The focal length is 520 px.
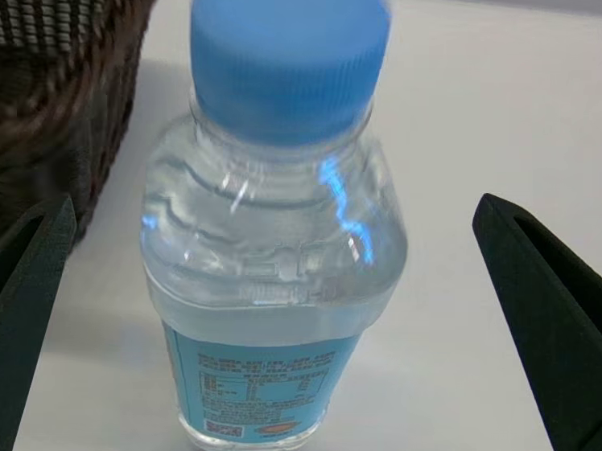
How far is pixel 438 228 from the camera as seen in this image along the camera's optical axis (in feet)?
0.912

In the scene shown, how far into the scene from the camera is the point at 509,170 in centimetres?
31.2

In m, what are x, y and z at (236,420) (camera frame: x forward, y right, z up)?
(0.145, -0.019, -0.056)

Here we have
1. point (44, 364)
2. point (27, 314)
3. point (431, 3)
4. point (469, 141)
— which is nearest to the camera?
point (27, 314)

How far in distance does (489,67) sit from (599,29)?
0.115 meters

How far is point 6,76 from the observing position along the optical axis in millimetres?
308

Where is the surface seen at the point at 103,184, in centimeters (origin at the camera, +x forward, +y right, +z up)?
(25.3, -10.0, 2.1)

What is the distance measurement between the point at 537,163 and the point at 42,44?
31.0cm

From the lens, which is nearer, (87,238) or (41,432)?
(41,432)

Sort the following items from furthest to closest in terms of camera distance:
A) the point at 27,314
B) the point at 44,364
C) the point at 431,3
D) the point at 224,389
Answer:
the point at 431,3 → the point at 44,364 → the point at 224,389 → the point at 27,314

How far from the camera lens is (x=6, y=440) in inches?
3.12

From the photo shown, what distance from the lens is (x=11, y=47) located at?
0.315 metres

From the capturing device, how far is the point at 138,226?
0.252 m

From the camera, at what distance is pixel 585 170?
0.321 metres

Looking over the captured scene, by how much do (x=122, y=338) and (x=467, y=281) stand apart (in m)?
0.161

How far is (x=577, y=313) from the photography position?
0.307 ft

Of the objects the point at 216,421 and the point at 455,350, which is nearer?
the point at 216,421

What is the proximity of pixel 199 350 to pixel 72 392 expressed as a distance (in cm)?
11.4

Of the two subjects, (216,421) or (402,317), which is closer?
(216,421)

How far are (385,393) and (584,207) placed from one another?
163 mm

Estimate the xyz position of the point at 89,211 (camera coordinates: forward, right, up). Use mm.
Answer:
(237, -101, 7)

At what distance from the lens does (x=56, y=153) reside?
0.158m

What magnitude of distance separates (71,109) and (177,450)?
0.421 ft
